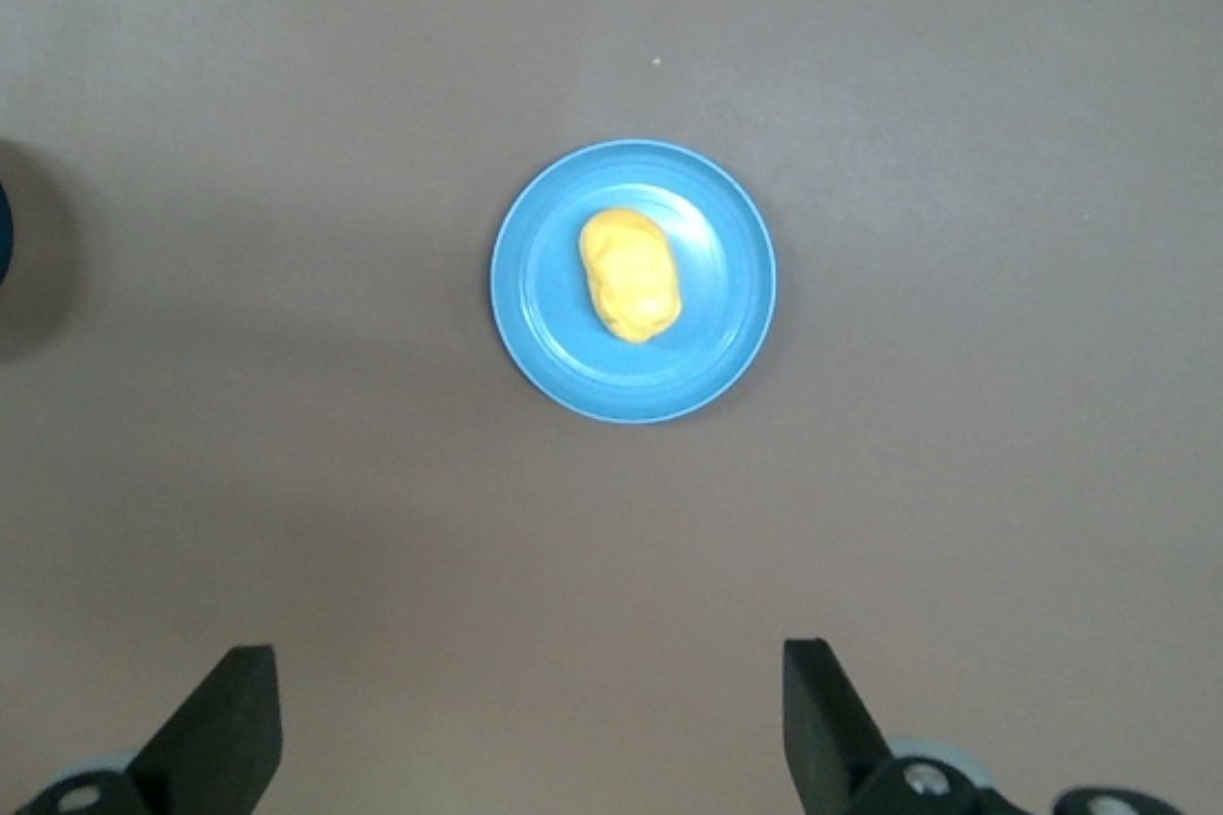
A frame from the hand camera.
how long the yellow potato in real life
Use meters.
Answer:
Approx. 0.090 m.
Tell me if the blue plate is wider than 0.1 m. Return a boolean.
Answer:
True
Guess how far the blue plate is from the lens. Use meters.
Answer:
Approx. 0.617 m.
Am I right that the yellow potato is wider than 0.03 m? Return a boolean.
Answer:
True
